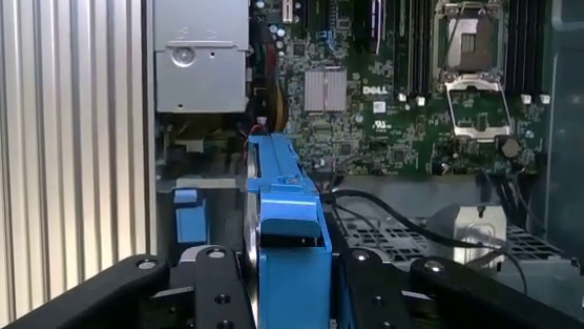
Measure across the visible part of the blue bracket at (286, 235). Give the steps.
Real size: about 2.0 cm
Edges: (260, 237), (327, 232)
Apparent size = sqrt((327 - 260)^2 + (237 - 232)^2) = 67 px
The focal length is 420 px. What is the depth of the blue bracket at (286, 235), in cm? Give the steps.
Depth = focal length * real size / apparent size = 420 * 2.0 / 67 = 12.5 cm
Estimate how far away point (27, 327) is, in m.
0.081
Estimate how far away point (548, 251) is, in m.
0.401
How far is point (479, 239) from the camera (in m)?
0.370
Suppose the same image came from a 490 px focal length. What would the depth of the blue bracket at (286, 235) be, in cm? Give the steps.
Depth = focal length * real size / apparent size = 490 * 2.0 / 67 = 14.6 cm
